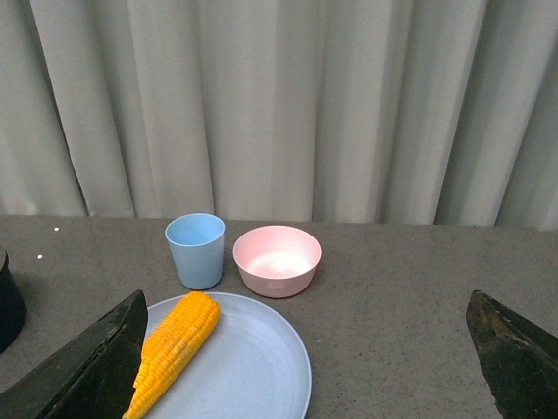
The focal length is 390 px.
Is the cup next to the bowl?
Yes, the blue cup is right beside the pink bowl.
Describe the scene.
A dark grey-brown surface holds a pale plate with a yellow-orange ear of corn on its left side, with a blue cup and a pink bowl behind it. Light grey curtains hang in the background. Dark gripper fingers show at the left and right, and part of a black object is at the left edge.
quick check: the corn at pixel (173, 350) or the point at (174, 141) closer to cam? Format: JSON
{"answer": "corn at pixel (173, 350)"}
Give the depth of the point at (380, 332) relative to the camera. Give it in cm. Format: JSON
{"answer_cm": 46}
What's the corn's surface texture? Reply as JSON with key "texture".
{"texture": "bumpy rows of kernels"}
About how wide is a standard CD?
A standard CD is about 12 centimetres across.
